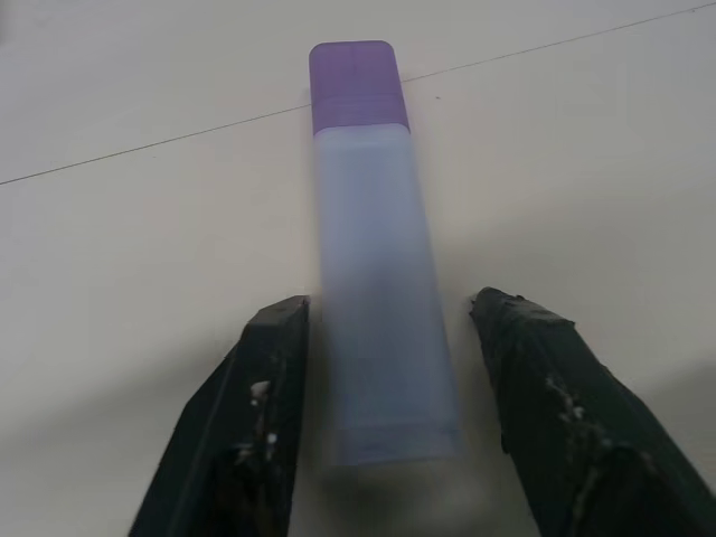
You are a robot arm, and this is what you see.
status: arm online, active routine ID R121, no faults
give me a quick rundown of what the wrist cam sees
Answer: A slim, translucent container with a purple end is lying on a pale surface. Two dark gripper fingers sit on either side of its lower part. A thin dark line runs across the surface near the top.
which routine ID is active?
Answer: R121
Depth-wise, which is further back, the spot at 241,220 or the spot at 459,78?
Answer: spot at 459,78
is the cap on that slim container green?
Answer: No, it's purple.
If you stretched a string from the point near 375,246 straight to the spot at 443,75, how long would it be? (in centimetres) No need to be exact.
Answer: 9
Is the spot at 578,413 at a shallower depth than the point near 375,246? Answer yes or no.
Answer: yes
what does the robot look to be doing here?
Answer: Lining up to grasp or release the slim container.
